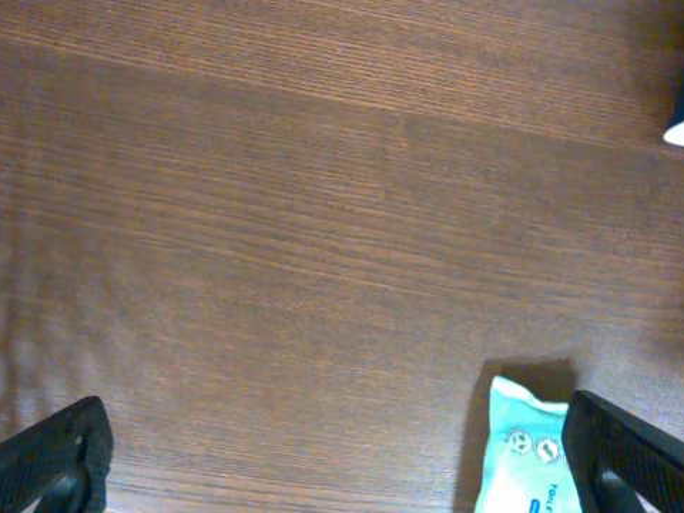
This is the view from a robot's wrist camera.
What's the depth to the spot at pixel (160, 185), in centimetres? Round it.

28 cm

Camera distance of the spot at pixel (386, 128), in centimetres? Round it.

28 cm

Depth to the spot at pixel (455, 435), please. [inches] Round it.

12 in

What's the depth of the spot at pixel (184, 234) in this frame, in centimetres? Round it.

28 cm

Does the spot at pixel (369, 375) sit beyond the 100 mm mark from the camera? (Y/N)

Y

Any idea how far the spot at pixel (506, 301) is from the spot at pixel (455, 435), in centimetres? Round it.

9 cm

